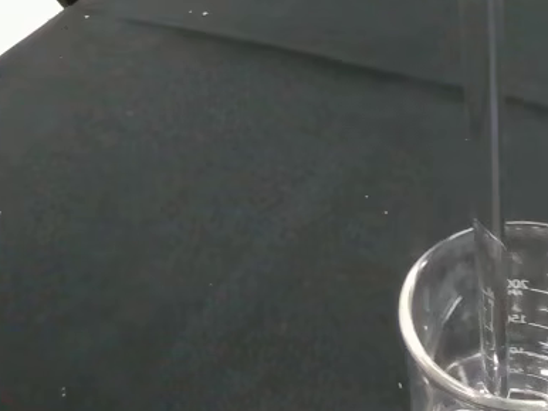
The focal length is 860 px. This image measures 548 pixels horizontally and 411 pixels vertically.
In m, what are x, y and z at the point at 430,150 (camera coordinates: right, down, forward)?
(0.079, -0.028, 0.433)

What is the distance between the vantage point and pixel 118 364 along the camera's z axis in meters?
0.36

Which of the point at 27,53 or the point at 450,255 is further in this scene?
the point at 27,53

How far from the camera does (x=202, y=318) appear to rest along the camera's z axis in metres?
0.37

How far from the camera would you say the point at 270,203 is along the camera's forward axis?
1.385 feet

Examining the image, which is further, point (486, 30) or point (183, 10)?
point (183, 10)

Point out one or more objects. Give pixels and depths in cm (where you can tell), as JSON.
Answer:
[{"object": "rod", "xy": [484, 89], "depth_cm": 46.0}, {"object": "beaker", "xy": [527, 401]}]

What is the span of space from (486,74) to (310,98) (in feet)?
0.32

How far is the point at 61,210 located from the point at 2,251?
0.03m

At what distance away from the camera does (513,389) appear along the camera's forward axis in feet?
0.96

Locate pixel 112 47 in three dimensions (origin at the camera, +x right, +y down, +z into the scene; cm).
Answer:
(-9.9, -9.8, 54.9)

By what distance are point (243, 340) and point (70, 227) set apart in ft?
0.39

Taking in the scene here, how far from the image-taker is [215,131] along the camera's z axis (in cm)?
47.1

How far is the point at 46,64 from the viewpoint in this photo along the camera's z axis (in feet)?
1.79

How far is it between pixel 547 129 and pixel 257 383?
0.20 m

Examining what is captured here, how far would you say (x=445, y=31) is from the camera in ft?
1.68

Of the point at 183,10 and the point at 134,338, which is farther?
the point at 183,10

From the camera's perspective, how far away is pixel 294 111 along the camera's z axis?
474mm
